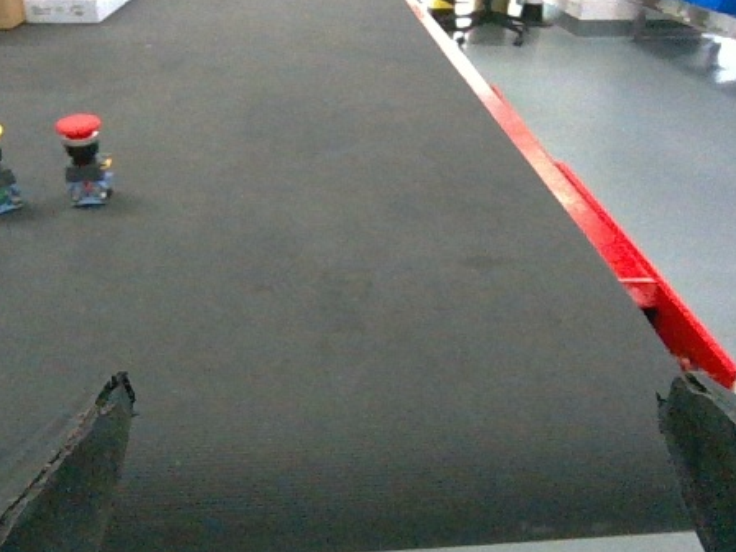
In this image, the depth of the black table at (291,248) is roughly 548 mm.
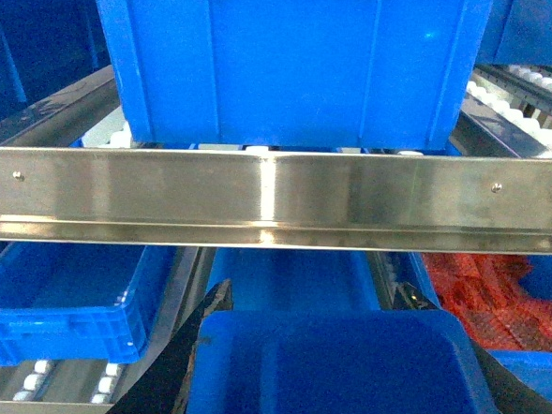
In this image, the depth of the bottom shelf at (37,383) is roughly 727 mm.
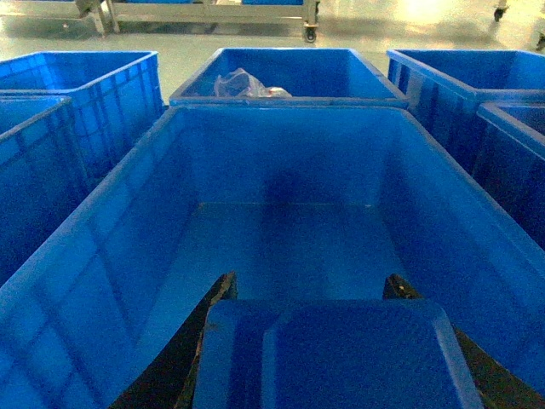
In this image, the depth of the empty blue bin at (281,239) is roughly 468 mm.
